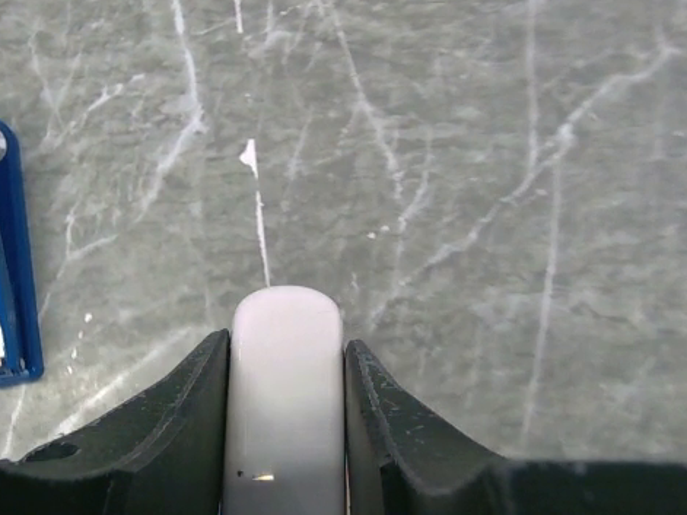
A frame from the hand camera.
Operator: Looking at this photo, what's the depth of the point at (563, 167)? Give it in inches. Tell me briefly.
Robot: Around 16.5 inches.
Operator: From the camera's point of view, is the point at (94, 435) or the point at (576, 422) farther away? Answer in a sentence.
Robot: The point at (576, 422) is farther.
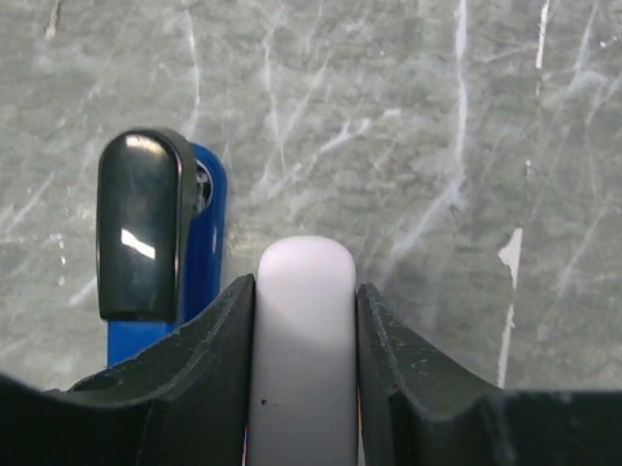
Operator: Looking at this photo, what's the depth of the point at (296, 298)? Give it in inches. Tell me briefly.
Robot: Around 5.2 inches.
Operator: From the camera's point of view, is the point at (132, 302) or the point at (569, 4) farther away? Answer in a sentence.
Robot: The point at (569, 4) is farther.
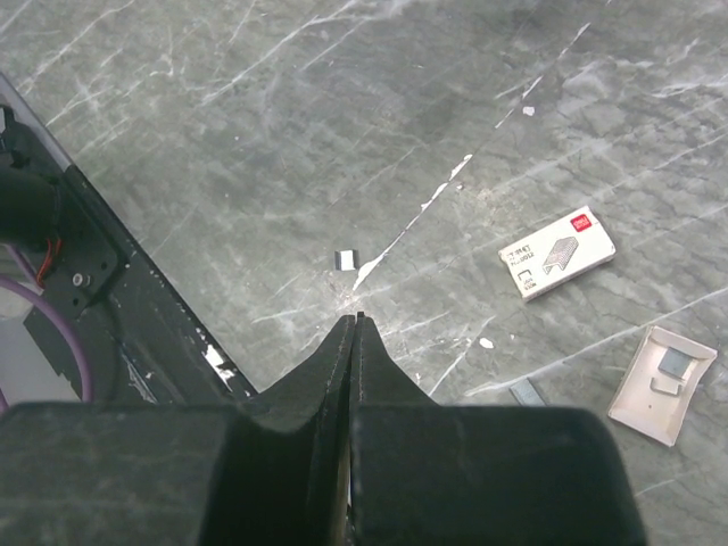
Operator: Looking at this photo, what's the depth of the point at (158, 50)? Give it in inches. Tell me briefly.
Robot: Around 14.8 inches.
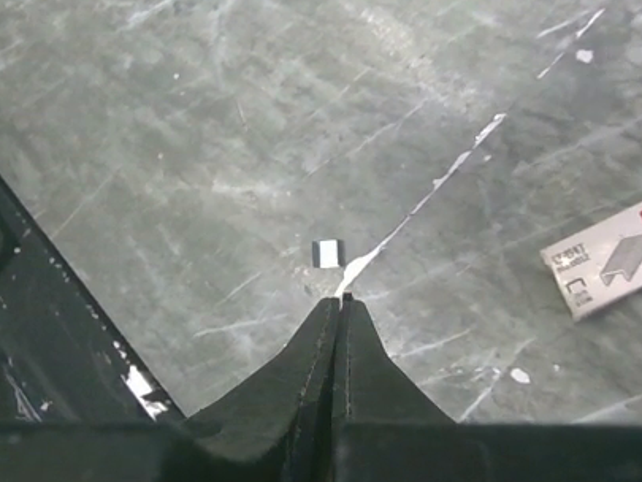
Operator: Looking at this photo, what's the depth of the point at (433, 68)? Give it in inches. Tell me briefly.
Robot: Around 11.4 inches.
